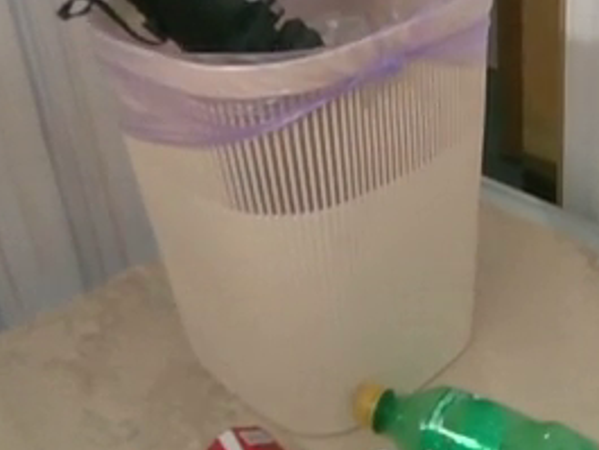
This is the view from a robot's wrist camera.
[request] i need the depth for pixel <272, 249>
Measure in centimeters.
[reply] roughly 56.9 centimeters
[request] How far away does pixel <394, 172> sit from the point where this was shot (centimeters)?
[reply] roughly 57.0 centimeters
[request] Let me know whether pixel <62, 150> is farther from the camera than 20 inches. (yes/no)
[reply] yes
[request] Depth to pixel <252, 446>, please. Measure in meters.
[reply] roughly 0.570 meters
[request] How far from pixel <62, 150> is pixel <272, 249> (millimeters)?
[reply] roughly 383 millimeters
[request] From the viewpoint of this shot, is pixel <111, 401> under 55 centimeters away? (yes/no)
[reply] no
